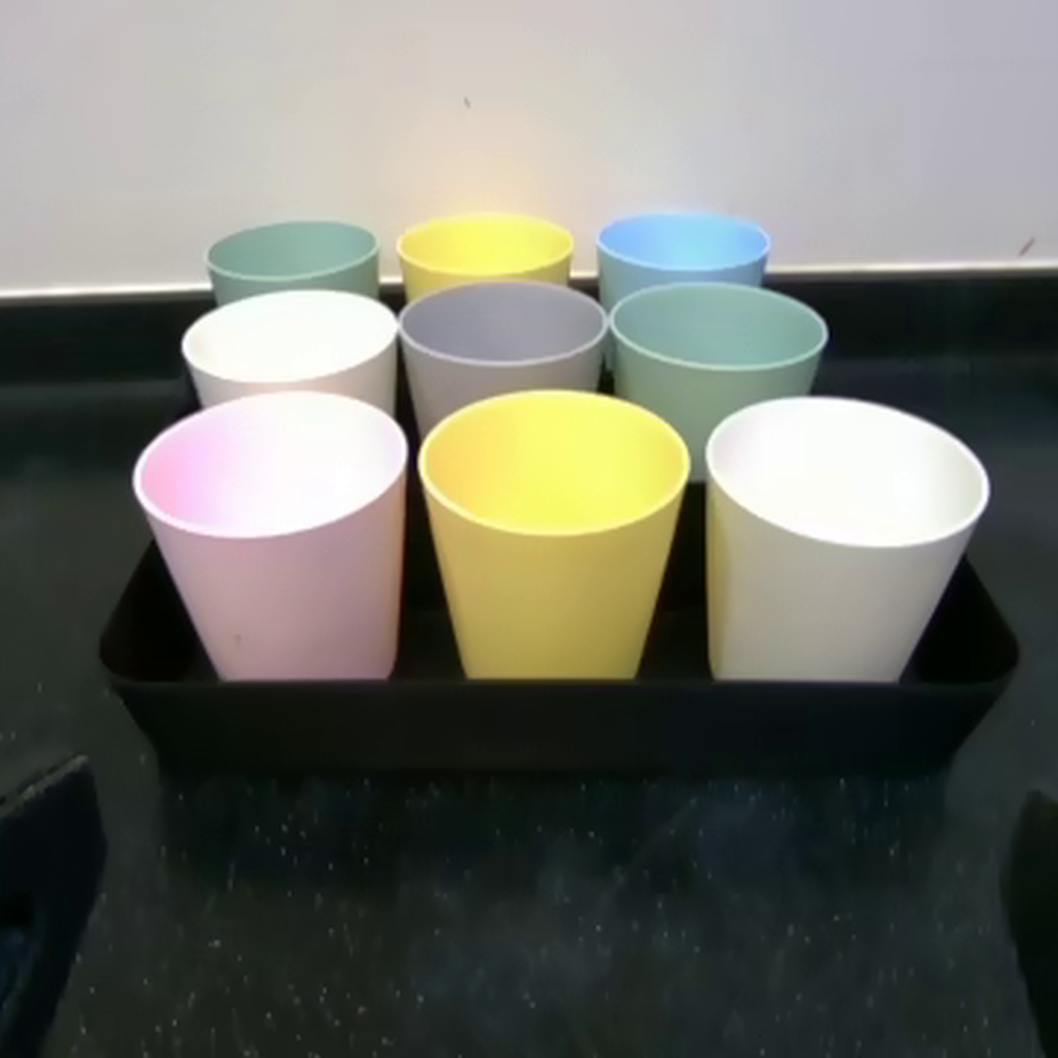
Prompt: What would you say the width of the pink cup is?
[1] 12.6 cm
[2] 1.8 cm
[3] 6.6 cm
[4] 3.4 cm
Response: 3

Prompt: Is the pink cup nearer to the camera than the tray, or the other way round?
[1] the pink cup
[2] the tray
Response: 1

Prompt: Please give distance of the pink cup at column 280, row 536 from the tray at column 553, row 724.
[1] 5.2 cm
[2] 9.7 cm
Response: 2

